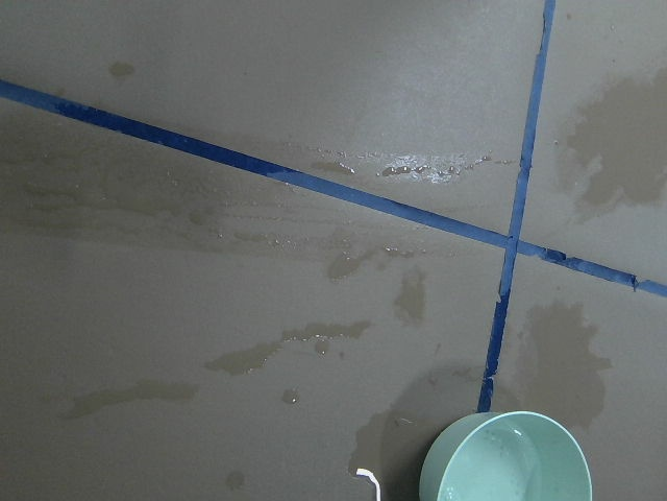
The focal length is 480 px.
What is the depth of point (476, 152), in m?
0.369
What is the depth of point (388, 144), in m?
0.347
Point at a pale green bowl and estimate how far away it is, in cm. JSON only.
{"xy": [511, 456], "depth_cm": 35.2}
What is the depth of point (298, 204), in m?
0.324
